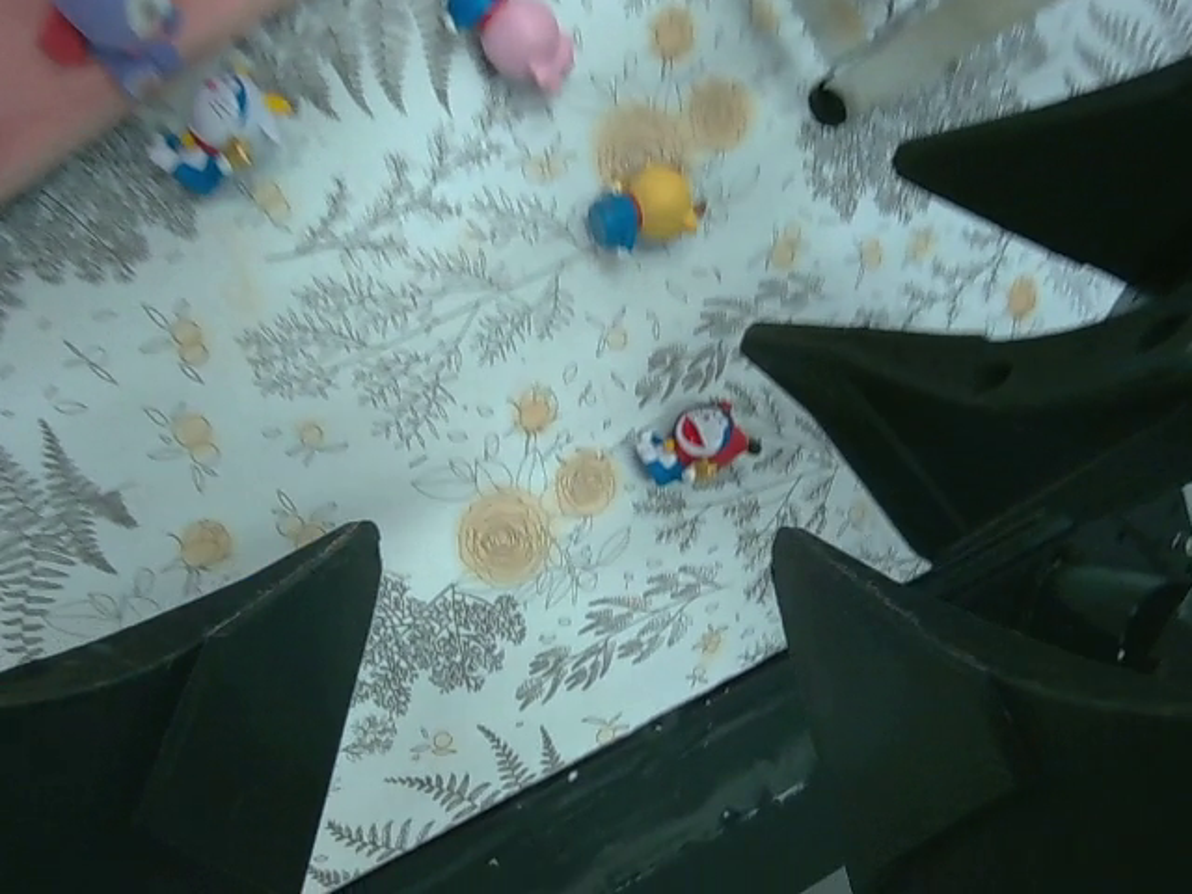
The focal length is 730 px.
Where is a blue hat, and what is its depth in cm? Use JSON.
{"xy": [615, 224], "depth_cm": 28.9}
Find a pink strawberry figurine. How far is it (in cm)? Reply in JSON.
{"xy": [524, 41], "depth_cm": 27.2}
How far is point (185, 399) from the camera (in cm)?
27.4
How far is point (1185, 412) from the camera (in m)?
0.109
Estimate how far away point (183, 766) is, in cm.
7.7
